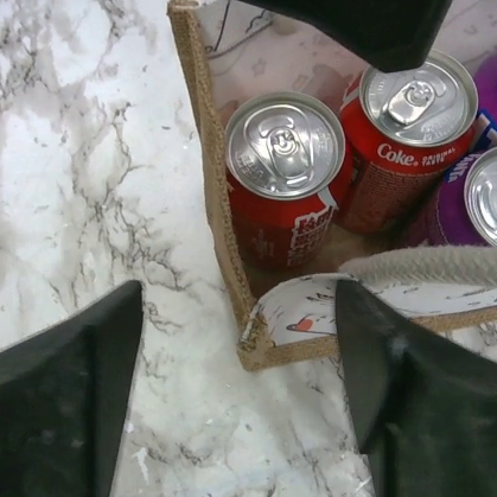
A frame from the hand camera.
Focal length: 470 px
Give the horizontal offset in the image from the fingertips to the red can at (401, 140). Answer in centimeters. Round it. I'd say 7 cm to the right.
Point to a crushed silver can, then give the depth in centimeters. I'd need a view that shows the crushed silver can, and this one doesn't.
